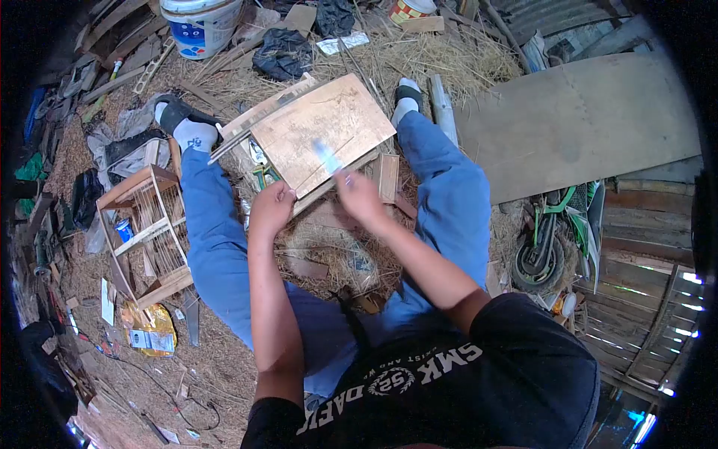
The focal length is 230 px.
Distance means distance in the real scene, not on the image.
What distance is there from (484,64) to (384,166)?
2.822 feet

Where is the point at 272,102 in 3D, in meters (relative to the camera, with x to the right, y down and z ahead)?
(-0.211, -0.301, 0.462)

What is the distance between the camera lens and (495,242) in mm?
1087

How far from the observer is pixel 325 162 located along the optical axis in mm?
473

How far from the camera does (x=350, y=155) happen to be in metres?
0.490

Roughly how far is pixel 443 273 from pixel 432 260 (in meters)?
0.033

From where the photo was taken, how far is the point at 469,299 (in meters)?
0.364

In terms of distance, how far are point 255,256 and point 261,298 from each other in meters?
0.070

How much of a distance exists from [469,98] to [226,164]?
3.173 feet

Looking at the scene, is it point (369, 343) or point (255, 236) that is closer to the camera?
point (255, 236)

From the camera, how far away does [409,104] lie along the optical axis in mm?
733

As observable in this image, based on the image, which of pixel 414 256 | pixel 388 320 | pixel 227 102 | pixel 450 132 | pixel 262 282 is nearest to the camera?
pixel 262 282

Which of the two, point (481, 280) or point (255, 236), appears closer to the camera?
point (255, 236)

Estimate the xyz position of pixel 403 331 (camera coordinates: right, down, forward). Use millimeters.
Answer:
(84, 201, 411)

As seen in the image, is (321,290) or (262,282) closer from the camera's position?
(262,282)

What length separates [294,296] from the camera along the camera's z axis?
46.5 centimetres

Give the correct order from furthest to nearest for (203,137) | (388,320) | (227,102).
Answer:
(227,102), (203,137), (388,320)

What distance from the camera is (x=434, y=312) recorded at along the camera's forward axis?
423mm

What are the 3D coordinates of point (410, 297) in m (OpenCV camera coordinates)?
(0.112, 0.155, 0.490)

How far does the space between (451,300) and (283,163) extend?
42.1 cm

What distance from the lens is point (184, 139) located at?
488mm

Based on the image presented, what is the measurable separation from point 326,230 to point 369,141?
13.09 inches

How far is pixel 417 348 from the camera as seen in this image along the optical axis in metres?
0.360
